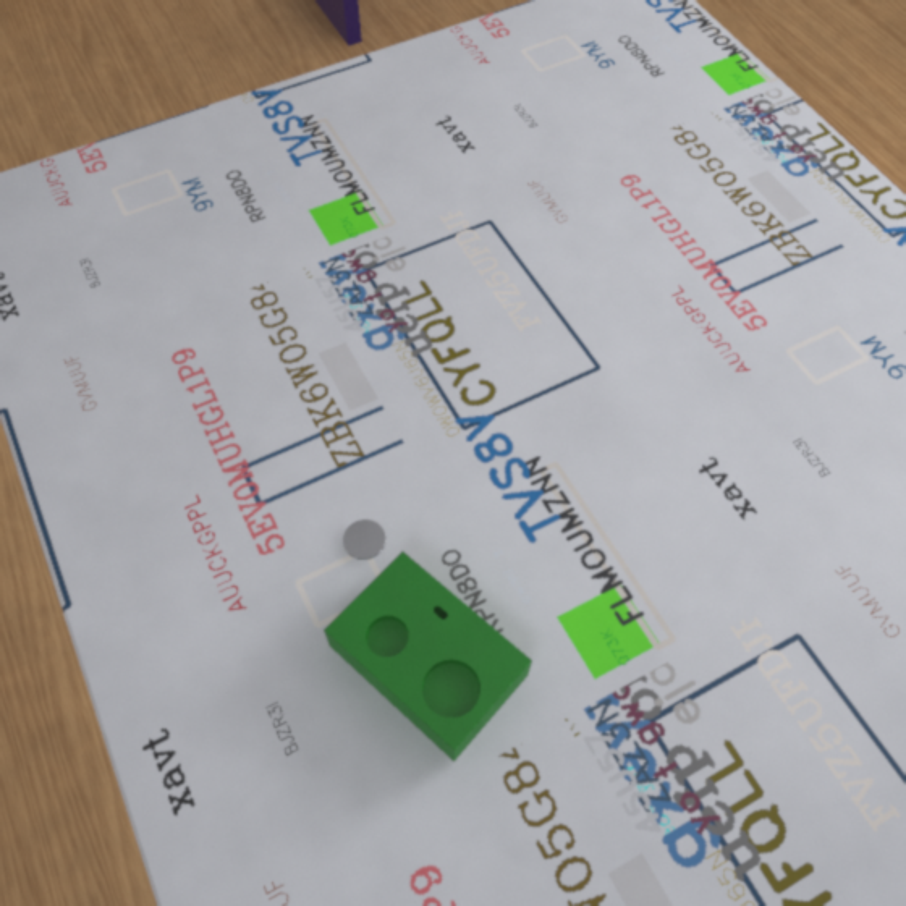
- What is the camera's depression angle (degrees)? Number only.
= 60
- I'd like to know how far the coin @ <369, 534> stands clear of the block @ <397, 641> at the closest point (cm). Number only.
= 1.6
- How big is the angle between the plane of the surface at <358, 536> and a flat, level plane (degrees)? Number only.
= 0
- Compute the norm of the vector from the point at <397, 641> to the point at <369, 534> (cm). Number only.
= 6.9
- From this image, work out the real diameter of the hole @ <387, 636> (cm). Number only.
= 2.0
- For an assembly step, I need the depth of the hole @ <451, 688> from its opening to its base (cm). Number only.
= 0.6
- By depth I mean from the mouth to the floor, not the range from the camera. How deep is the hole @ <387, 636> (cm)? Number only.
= 0.6
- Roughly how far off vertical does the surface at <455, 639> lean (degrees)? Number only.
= 90
